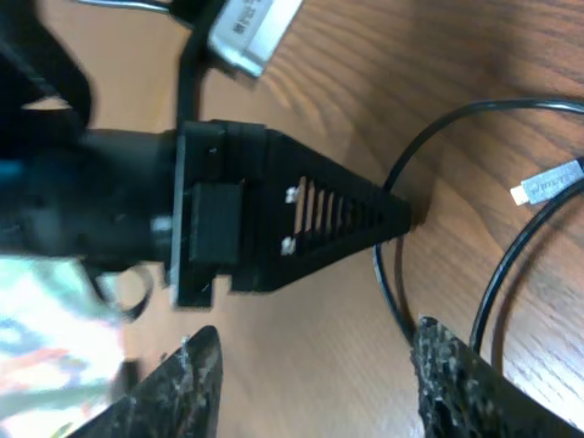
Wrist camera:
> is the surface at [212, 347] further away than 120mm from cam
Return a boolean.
False
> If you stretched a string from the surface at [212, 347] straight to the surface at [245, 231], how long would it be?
66mm.
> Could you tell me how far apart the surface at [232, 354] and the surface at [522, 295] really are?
236mm.
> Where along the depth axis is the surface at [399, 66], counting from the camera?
223mm.
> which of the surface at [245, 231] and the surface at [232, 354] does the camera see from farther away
The surface at [232, 354].
